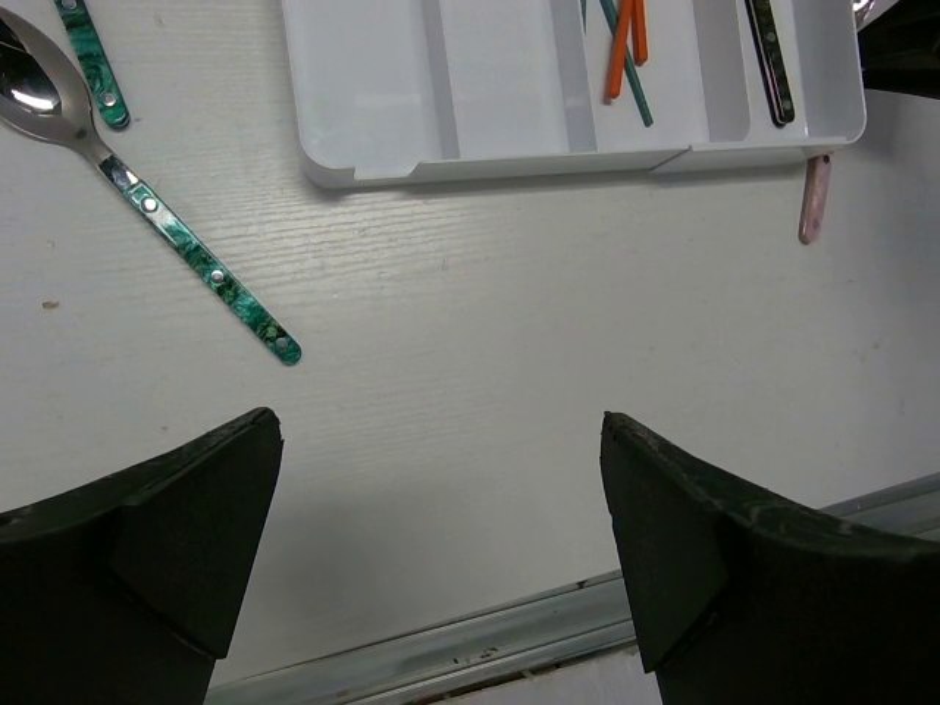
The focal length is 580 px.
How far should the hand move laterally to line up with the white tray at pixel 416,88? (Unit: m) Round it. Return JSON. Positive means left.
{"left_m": 0.02}
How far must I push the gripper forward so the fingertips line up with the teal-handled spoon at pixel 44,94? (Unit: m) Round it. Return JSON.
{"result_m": 0.18}
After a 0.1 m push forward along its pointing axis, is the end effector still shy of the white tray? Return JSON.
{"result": true}
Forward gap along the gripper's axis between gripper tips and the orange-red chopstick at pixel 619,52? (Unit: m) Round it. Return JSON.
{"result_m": 0.28}
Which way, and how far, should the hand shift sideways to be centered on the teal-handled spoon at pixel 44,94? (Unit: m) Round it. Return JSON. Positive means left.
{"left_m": 0.19}
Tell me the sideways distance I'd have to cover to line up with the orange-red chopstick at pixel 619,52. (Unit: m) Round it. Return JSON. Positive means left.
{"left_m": -0.10}
